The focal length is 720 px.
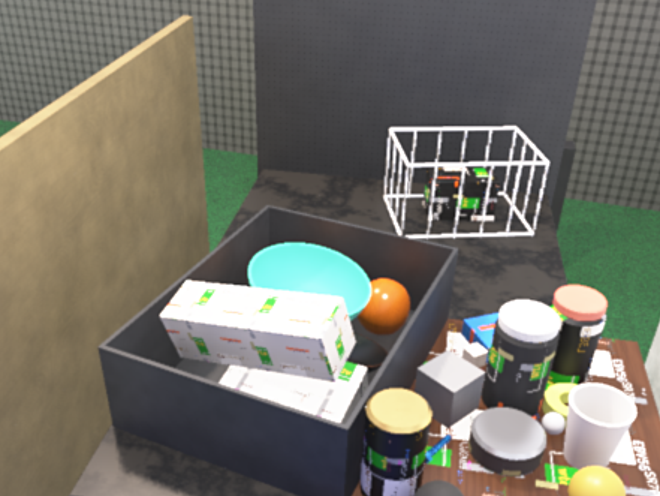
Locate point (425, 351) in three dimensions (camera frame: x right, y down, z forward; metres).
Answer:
(0.128, 0.139, 0.961)

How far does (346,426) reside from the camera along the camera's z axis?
0.688m

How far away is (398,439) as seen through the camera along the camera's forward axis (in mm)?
689

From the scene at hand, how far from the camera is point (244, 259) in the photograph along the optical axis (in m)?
1.063

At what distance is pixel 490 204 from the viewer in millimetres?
1338

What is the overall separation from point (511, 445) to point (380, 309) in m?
0.264

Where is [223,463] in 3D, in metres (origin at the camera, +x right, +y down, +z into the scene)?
(-0.120, 0.242, 0.788)

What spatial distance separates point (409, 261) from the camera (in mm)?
1042

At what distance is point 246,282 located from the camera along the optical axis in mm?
1084

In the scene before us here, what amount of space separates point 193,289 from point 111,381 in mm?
141

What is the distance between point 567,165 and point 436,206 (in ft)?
4.688

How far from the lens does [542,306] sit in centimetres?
85.7

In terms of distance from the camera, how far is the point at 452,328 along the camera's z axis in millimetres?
1043

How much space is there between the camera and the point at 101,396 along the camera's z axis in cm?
114.0

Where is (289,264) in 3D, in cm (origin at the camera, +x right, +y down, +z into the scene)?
(-5.4, 2.2, 95.4)

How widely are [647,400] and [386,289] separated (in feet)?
1.195
